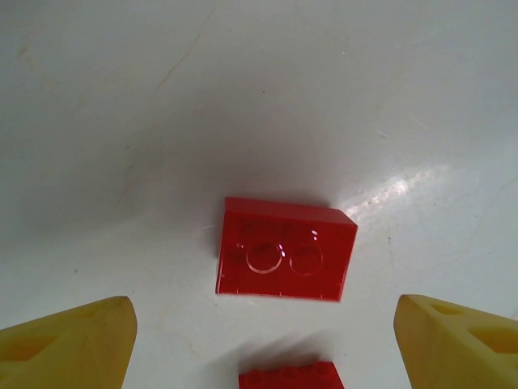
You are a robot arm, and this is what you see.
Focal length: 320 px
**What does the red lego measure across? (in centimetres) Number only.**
4.8

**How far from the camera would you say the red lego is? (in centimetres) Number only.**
11.4

